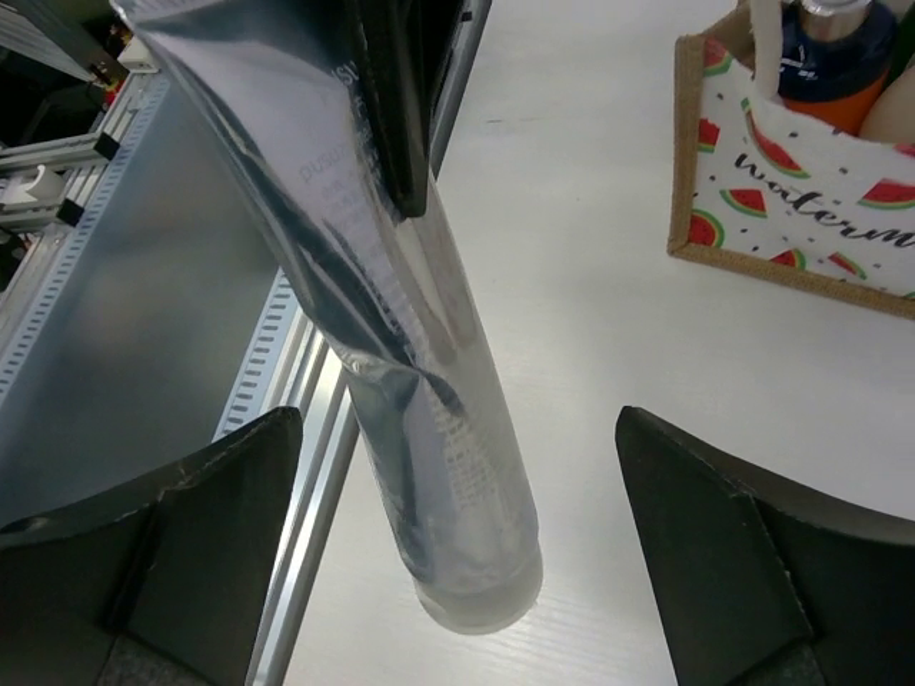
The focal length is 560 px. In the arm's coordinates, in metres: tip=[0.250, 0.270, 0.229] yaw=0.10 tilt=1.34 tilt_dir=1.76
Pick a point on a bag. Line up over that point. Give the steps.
Bag: at (789, 200)
Spot straight below the gripper: (456, 421)
Error right in the picture ~ 0.134 m
Error up in the picture ~ 0.150 m
Picture right, in the arm's axes = (cos(yaw), sin(yaw)) = (cos(0.10), sin(0.10)) = (0.995, 0.100)
Picture up, in the arm's axes = (-sin(yaw), cos(yaw)) = (-0.100, 0.995)
Move = error right * picture right + error up * picture up = 0.134 * (0.995, 0.100) + 0.150 * (-0.100, 0.995) = (0.118, 0.163) m
Target = tip + move = (0.250, 0.270) + (0.118, 0.163) = (0.368, 0.433) m
Length of the move = sqrt(0.118**2 + 0.163**2) = 0.201 m
Lined up already (within 0.02 m)? 0.201 >= 0.02, so no
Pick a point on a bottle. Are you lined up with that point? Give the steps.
Bottle: at (837, 50)
Spot straight below the gripper: (456, 421)
Error right in the picture ~ 0.149 m
Error up in the picture ~ 0.175 m
Picture right, in the arm's axes = (cos(yaw), sin(yaw)) = (cos(0.10), sin(0.10)) = (0.995, 0.100)
Picture up, in the arm's axes = (-sin(yaw), cos(yaw)) = (-0.100, 0.995)
Move = error right * picture right + error up * picture up = 0.149 * (0.995, 0.100) + 0.175 * (-0.100, 0.995) = (0.131, 0.189) m
Target = tip + move = (0.250, 0.270) + (0.131, 0.189) = (0.381, 0.459) m
Length of the move = sqrt(0.131**2 + 0.189**2) = 0.230 m
Lined up (within 0.02 m)? 0.230 >= 0.02, so no
